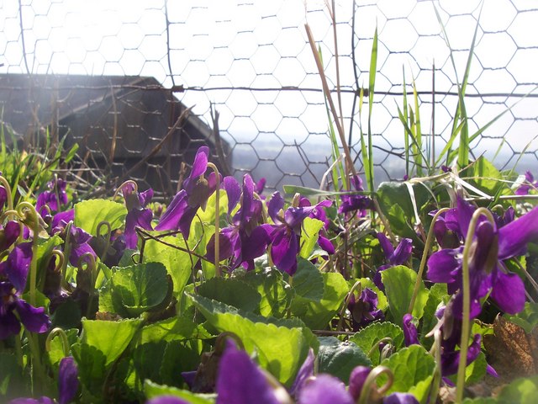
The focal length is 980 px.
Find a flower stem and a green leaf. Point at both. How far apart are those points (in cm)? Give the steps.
Flower stem: at (217, 219), depth ≈ 27.6 cm
Green leaf: at (260, 337), depth ≈ 21.4 cm
Offset across the image ≈ 2.8 cm
Depth offset = 27.6 − 21.4 = 6.2 cm
Distance = √(offset across the image² + depth offset²) = √(2.8² + 6.2²) = 6.8 cm
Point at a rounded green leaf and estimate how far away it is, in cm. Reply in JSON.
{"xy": [139, 287], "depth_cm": 27.3}
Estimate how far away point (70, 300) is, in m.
0.29
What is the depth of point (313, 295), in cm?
28.3
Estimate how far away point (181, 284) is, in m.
0.29
